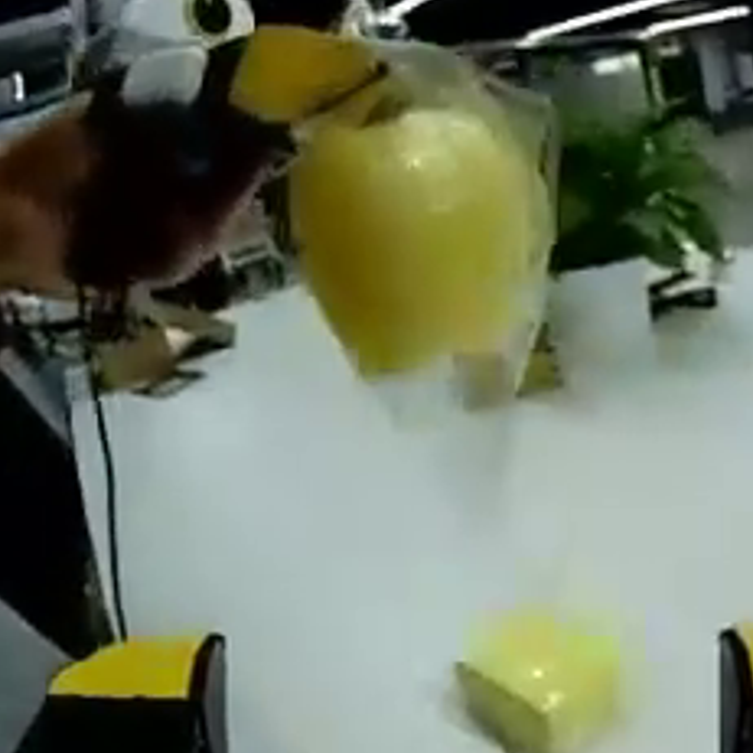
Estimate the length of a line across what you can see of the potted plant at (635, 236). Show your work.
True size ≈ 28.0 cm
Endpoints: (635, 115), (635, 343)
Size in pixels = 343 − 115 = 228 px
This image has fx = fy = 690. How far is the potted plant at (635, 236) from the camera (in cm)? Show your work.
Distance from the camera = focal length × true size / size in pixels = 690 × 28.0 / 228 = 84.7 cm
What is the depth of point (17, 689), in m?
0.321
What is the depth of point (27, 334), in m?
1.316
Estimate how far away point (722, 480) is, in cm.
55.2
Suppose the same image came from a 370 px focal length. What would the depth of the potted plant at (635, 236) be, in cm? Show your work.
Distance from the camera = focal length × true size / size in pixels = 370 × 28.0 / 228 = 45.4 cm
